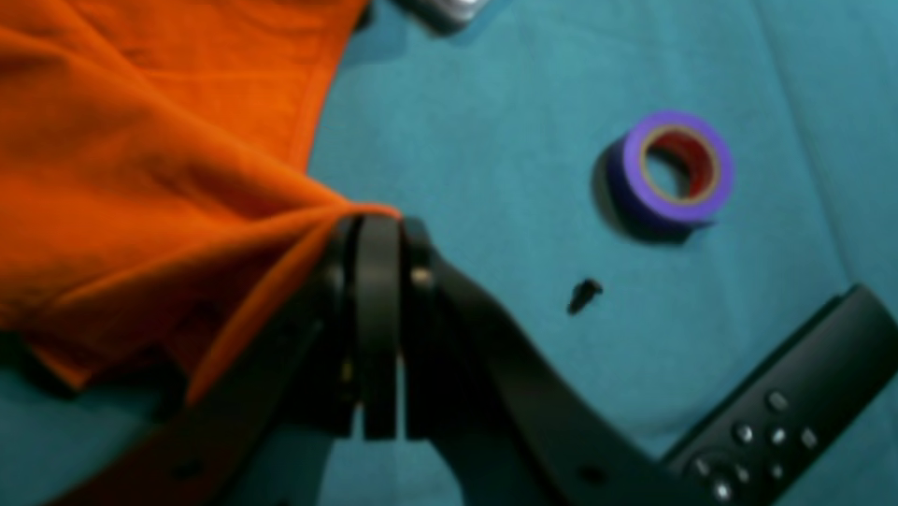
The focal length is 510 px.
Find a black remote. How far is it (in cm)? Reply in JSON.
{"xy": [792, 426], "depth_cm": 21.3}
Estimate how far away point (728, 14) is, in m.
0.264
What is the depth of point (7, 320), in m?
0.164
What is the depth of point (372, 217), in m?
0.110
